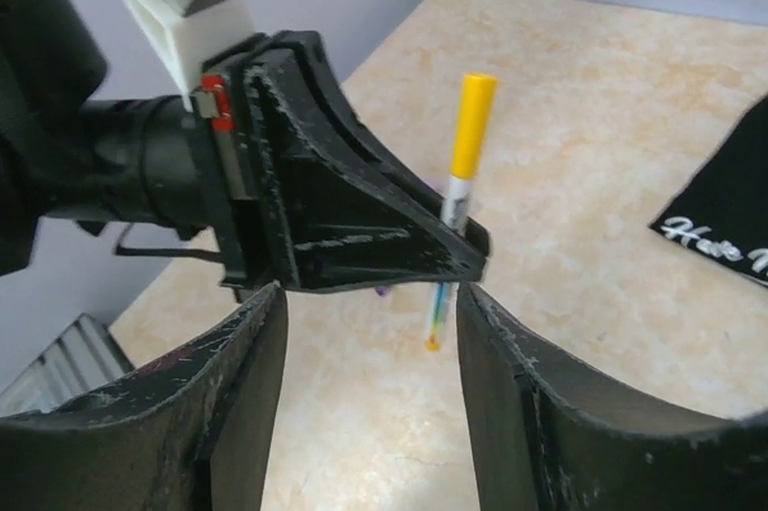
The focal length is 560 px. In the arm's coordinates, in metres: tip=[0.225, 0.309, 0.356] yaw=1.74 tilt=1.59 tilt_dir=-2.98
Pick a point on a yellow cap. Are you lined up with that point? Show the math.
Yellow cap: at (480, 84)
Going straight down, the gripper lands: below the image
Offset right in the image: about 0.038 m
Offset up in the image: about 0.081 m
Image right, in the arm's axes = (cos(yaw), sin(yaw)) = (cos(1.74), sin(1.74)) = (-0.168, 0.986)
Image up, in the arm's axes = (-sin(yaw), cos(yaw)) = (-0.986, -0.168)
Move = offset right * image right + offset up * image up = 0.038 * (-0.168, 0.986) + 0.081 * (-0.986, -0.168) = (-0.086, 0.024) m
Goal = tip + move = (0.225, 0.309) + (-0.086, 0.024) = (0.139, 0.333) m
Length of the move = sqrt((-0.086)^2 + 0.024^2) = 0.089 m
Lined up (within 0.02 m)? 0.089 >= 0.02, so no
